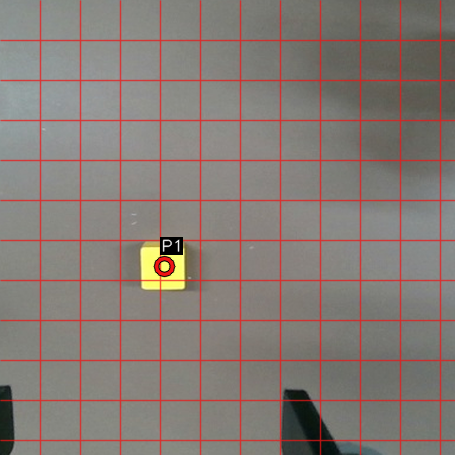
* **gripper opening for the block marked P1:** 5.2 cm
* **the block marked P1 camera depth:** 53.0 cm
